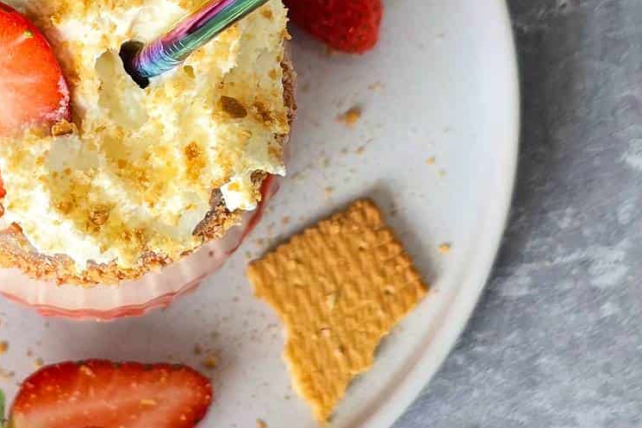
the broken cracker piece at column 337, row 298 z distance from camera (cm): 50.5
